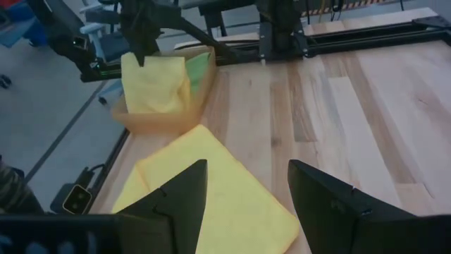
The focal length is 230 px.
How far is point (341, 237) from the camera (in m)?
0.065
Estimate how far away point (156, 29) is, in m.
0.445
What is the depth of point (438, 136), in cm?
36.7
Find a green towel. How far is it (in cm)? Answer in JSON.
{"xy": [196, 64], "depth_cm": 57.3}
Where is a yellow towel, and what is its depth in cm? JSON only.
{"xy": [156, 83], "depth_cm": 46.1}
